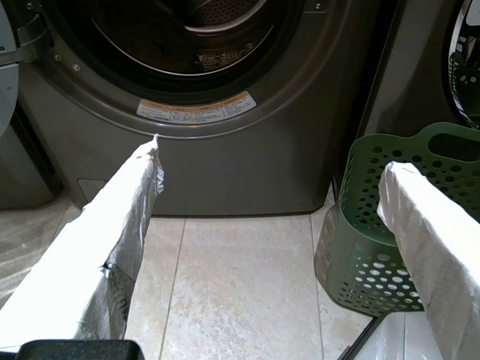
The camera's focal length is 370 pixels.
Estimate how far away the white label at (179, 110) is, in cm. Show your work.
Real span ≈ 24.6 cm
Edges: (137, 114), (256, 104)
Apparent span = sqrt((256 - 137)^2 + (114 - 104)^2) = 119 px
Distance from the camera = focal length * real span / apparent span = 370 * 24.6 / 119 = 76.5 cm
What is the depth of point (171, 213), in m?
0.974
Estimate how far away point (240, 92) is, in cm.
73.4
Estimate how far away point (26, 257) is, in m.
0.921
